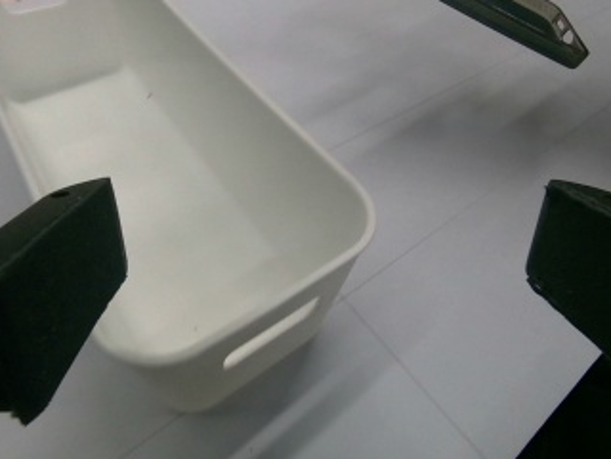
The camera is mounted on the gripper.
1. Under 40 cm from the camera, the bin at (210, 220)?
yes
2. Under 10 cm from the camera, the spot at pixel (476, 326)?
no
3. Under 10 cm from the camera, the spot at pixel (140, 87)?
no
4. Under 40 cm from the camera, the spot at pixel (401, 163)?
yes
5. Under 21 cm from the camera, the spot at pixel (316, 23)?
no
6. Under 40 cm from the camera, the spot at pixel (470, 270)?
yes
